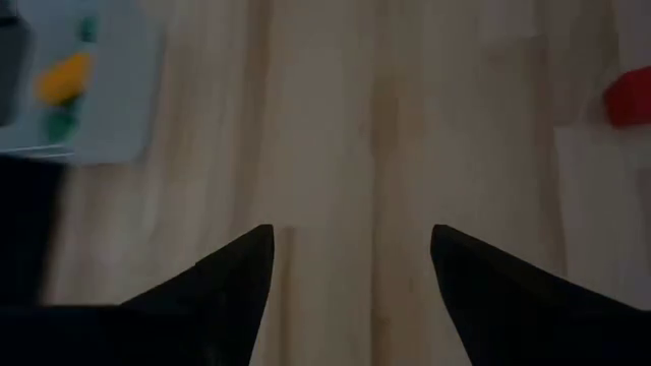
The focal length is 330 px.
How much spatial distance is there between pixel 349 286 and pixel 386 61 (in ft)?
0.672

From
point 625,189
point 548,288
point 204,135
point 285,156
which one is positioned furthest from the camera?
point 204,135

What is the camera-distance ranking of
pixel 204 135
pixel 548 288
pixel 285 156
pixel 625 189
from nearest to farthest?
pixel 548 288
pixel 625 189
pixel 285 156
pixel 204 135

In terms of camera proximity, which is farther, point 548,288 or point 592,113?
point 592,113

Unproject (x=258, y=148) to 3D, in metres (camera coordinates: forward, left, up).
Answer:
(0.330, 0.069, 0.037)

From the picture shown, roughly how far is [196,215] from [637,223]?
36.5cm

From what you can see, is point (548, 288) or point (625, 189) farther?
point (625, 189)

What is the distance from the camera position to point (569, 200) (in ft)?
0.781

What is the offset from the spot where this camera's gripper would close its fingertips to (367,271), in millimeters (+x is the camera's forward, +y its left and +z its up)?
(164, -23, -52)

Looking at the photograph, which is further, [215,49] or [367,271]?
[215,49]

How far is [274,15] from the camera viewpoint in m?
0.357

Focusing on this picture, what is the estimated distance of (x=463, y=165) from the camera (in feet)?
0.872

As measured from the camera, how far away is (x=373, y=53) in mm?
310

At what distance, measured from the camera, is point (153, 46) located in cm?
38.6

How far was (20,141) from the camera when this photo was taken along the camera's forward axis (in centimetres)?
35.6

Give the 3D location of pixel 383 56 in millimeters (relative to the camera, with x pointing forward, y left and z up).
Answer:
(307, -53, 121)

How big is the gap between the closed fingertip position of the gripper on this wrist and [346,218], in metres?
0.179

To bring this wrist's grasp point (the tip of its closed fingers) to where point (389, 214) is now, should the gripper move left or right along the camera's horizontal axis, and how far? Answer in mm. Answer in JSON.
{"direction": "right", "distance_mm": 41}

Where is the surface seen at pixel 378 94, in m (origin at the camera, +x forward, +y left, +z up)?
(0.301, -0.047, 0.084)

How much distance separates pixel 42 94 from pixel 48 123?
3.4 cm

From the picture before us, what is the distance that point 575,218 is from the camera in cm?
23.5

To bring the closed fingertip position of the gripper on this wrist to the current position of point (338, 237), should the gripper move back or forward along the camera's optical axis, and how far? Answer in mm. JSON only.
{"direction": "forward", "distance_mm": 177}

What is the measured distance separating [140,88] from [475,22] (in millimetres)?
349

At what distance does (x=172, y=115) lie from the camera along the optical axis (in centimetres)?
37.5

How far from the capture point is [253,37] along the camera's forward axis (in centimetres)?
36.0

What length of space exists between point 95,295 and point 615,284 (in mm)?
476

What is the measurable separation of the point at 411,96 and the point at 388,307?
18.1cm
